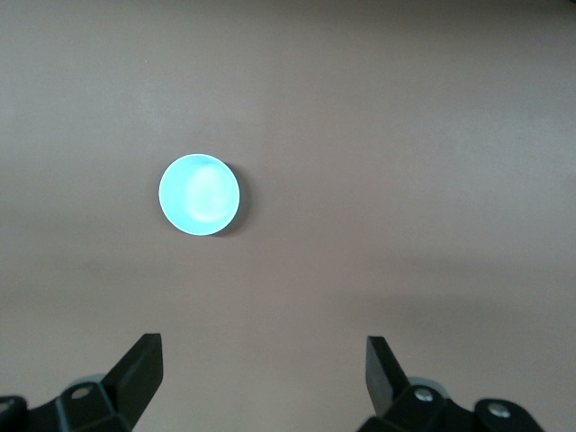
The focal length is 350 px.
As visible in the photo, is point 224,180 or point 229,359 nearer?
point 224,180

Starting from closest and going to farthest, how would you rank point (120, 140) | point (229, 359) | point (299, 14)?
point (299, 14) < point (120, 140) < point (229, 359)

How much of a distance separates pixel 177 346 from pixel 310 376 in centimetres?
22.9

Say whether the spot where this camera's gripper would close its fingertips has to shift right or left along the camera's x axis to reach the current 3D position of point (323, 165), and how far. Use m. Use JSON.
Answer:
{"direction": "right", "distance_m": 0.062}

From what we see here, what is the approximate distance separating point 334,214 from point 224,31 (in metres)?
0.324

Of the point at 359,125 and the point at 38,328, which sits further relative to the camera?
the point at 38,328

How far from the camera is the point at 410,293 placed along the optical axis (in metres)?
0.555

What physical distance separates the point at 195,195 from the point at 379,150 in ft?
0.965

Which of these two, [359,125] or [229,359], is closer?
[359,125]

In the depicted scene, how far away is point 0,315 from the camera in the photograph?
23.43 inches

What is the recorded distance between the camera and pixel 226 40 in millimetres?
523

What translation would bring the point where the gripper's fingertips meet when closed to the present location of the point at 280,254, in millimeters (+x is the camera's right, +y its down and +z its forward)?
(-5, -1, 395)

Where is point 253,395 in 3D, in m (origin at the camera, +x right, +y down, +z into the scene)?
(-0.063, 0.304, 0.591)

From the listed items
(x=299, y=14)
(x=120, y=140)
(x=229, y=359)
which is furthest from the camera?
(x=229, y=359)

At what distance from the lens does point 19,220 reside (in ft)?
1.880

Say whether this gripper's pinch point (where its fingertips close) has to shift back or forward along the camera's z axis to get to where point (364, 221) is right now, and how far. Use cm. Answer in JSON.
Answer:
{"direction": "forward", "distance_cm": 38.2}

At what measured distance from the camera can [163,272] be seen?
1.877 ft

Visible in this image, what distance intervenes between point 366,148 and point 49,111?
19.87 inches

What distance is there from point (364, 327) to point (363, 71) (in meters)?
0.400

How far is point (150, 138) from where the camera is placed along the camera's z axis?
54.6 cm

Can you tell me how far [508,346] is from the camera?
55.6 cm

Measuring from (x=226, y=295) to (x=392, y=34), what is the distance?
47.8cm

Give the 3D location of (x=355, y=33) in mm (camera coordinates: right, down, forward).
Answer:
(96, -272, 513)

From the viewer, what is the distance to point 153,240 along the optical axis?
22.30 inches

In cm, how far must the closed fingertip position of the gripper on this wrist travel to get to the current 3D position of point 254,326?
43.2

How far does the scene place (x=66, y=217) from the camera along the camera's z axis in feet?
1.865

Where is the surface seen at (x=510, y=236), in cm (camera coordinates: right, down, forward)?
(34.3, 2.9, 53.7)
